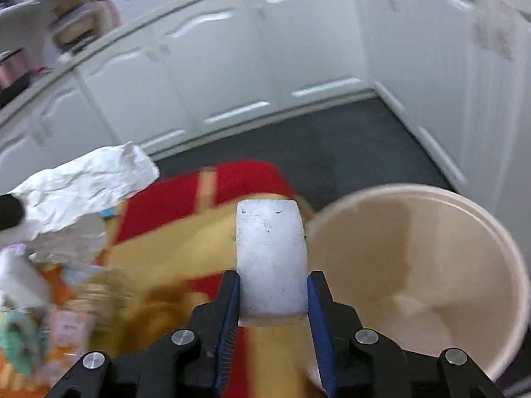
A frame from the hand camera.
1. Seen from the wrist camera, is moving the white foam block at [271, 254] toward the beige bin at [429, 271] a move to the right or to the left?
Right.
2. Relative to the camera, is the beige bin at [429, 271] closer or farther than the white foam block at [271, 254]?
Farther.
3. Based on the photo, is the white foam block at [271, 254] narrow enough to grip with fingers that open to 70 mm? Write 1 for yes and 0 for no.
1
